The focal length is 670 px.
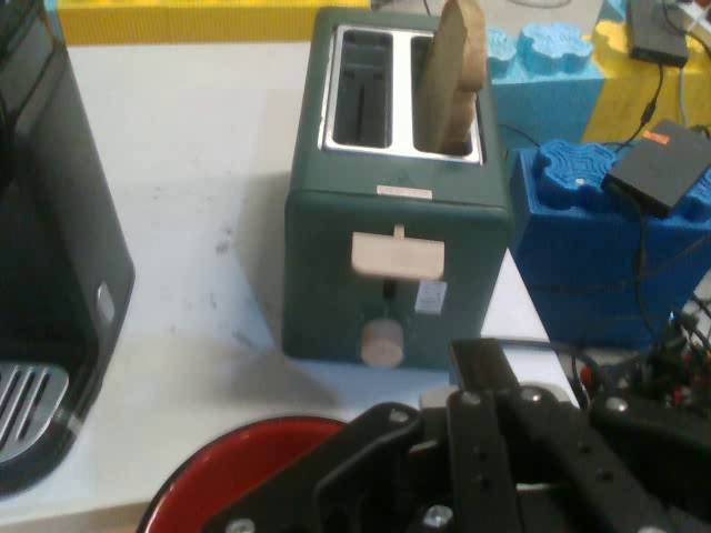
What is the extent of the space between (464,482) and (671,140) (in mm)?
1024

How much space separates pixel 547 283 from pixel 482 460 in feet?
3.296

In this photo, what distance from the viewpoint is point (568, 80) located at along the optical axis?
1.189 meters

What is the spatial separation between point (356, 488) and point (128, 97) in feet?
2.088

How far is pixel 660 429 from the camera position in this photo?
0.129 meters

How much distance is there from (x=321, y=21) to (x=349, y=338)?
22.5cm

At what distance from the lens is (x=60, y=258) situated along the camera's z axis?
0.383 meters

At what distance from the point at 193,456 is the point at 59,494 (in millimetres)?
102

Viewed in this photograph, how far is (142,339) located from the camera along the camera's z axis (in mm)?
476

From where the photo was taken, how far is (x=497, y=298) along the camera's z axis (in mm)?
530

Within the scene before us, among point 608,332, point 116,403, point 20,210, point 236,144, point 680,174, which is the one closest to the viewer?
point 20,210

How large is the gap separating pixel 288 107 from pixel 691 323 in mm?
499

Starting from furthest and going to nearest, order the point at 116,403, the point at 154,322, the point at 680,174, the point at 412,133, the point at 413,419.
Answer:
the point at 680,174, the point at 154,322, the point at 116,403, the point at 412,133, the point at 413,419

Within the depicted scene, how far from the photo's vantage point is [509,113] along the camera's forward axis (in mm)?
1229

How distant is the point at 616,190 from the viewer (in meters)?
0.937

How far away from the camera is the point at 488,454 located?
0.376 feet

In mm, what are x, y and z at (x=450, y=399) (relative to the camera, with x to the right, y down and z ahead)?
(20, 28, 140)

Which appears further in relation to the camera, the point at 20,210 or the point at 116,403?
the point at 116,403

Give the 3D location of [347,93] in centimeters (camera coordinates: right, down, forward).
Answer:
(-0.7, -12.7, 49.5)

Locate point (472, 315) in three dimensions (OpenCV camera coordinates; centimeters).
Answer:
(7.3, 3.2, 42.1)

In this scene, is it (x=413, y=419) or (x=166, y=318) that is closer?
(x=413, y=419)

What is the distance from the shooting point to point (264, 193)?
59.6 cm

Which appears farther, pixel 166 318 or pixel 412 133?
pixel 166 318
